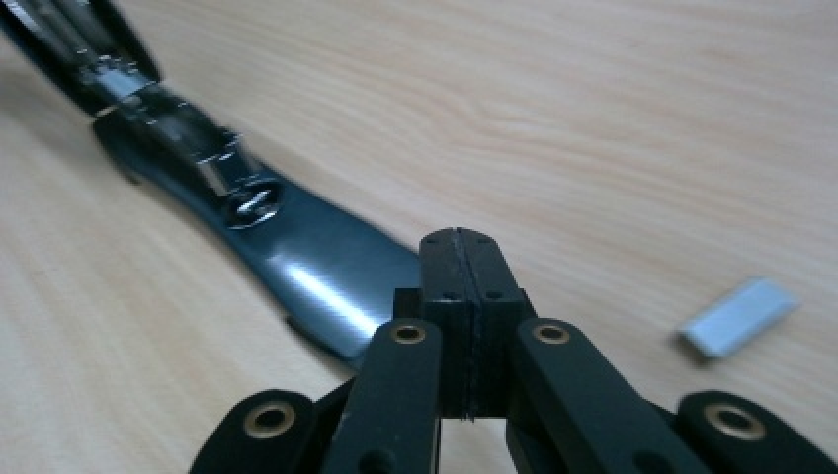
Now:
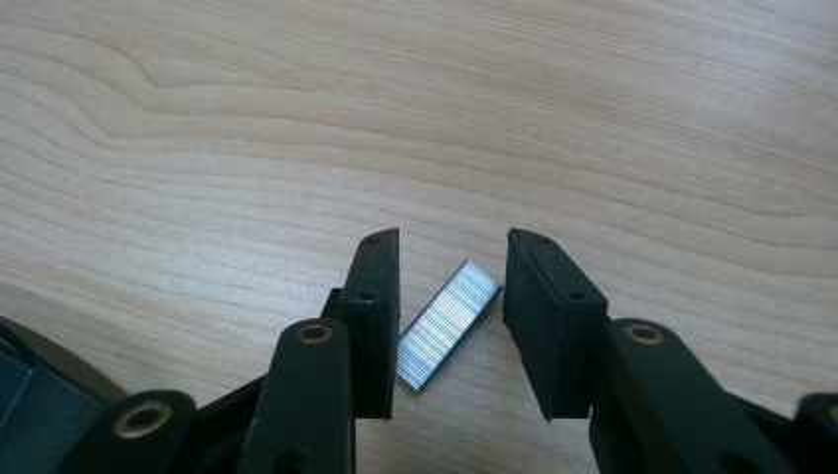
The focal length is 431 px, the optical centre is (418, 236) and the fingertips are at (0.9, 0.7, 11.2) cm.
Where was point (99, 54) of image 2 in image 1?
[448, 93]
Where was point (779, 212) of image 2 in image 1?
out of view
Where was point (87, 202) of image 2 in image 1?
[438, 182]
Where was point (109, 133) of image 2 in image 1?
[452, 141]
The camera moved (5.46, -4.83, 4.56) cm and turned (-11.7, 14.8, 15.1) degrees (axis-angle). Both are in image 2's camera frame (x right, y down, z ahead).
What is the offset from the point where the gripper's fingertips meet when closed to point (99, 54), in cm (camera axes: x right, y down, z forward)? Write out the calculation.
Match in image 1: (448, 93)
Lens distortion: small
Without the rotation = (448, 93) rotated by (11.7, -14.8, -15.1) degrees = (278, -6)
Shift in x = 278 - 99 = 179 px
Pixels from centre = 278 - 418 = -140 px
Depth = (focal length × move right - pixels from centre × move ahead) / shift = (431 × 5.46 - (-140) × 4.56) / 179 = (2353.26 - (-638.4)) / 179 = 2991.66 / 179 = 16.7 cm
Right of the camera = (x - centre x) × depth / focal length = (99 - 418) × 16.7 / 431 = -12.4 cm
Down from the camera = (y - centre y) × depth / focal length = (54 - 236) × 16.7 / 431 = -7.1 cm
From the fingertips = (right, down, depth) - fingertips = (-12.4, -7.1, 16.7) - (0.9, 0.7, 11.2) = (-13.3, -7.8, 5.5) cm
Would the fingertips close on that exact spot? no
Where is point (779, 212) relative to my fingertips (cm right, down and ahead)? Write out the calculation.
Match in image 1: out of view, so can't triangulate
Estimated depth ≈ 12.8 cm
Right of the camera ≈ 10.9 cm
Down from the camera ≈ -0.7 cm
From the fingertips = (right, down, depth) - fingertips = (10.9, -0.7, 12.8) - (0.9, 0.7, 11.2) = (10.0, -1.4, 1.6) cm
Would the fingertips close on that exact spot? no
